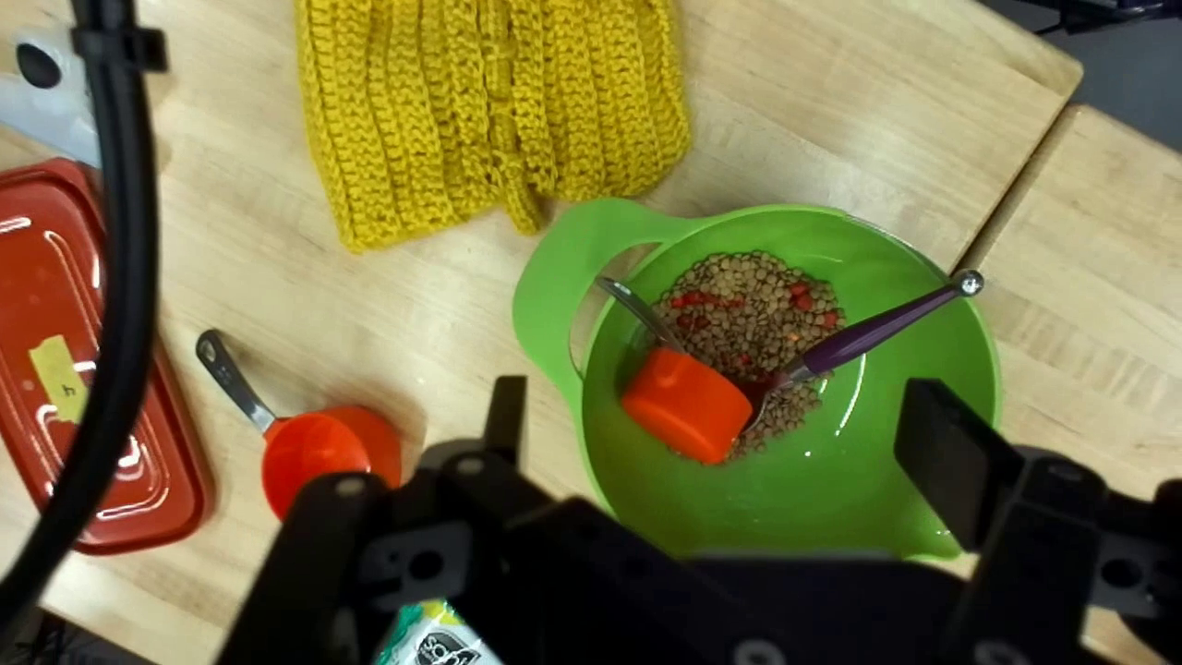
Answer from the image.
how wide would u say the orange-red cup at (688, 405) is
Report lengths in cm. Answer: 5.9 centimetres.
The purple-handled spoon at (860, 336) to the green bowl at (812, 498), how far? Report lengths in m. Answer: 0.109 metres.
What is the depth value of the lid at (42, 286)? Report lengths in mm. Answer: 400 millimetres.
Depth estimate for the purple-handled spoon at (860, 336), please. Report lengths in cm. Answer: 31.1 centimetres.
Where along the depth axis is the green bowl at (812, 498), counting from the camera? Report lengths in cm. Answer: 37.4 centimetres.
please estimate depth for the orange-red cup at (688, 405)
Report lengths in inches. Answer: 12.8 inches.
